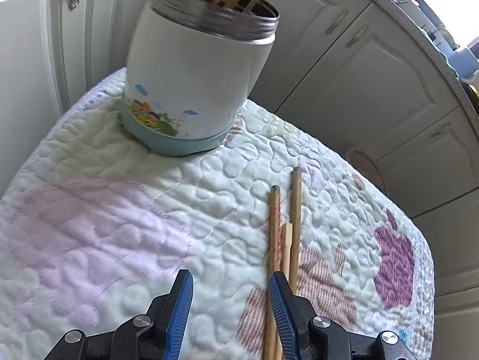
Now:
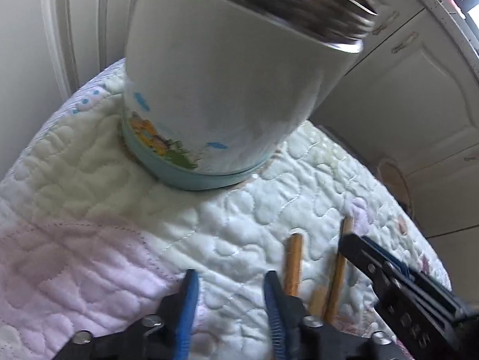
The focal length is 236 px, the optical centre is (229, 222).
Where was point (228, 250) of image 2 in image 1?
[206, 194]
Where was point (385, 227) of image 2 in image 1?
[341, 183]
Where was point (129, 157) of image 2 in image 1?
[128, 137]
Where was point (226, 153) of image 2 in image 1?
[197, 120]
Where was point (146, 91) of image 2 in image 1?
[144, 82]
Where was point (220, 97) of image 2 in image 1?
[189, 80]
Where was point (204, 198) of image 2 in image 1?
[185, 160]
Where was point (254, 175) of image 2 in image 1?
[221, 145]
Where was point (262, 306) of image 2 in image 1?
[237, 237]
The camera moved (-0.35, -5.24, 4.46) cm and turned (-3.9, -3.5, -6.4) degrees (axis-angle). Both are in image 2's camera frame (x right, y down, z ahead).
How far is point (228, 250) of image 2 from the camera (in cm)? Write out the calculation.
In image 1: (206, 194)
Lens distortion: small
Corrected for the turn = (206, 194) rotated by (3.9, 3.5, 6.4) degrees = (224, 176)
Shift in y = 176 - 250 = -74 px
Pixels from centre = 176 - 222 = -46 px
Depth = (focal length · move down - pixels from centre · move ahead) / shift = (236 · (-5.24) - (-46) · 4.46) / (-74) = (-1236.64 - (-205.16)) / (-74) = -1031.48 / (-74) = 13.9 cm
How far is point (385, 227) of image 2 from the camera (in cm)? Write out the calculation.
In image 1: (341, 183)
Lens distortion: too large to triangulate
Depth ≈ 20.0 cm
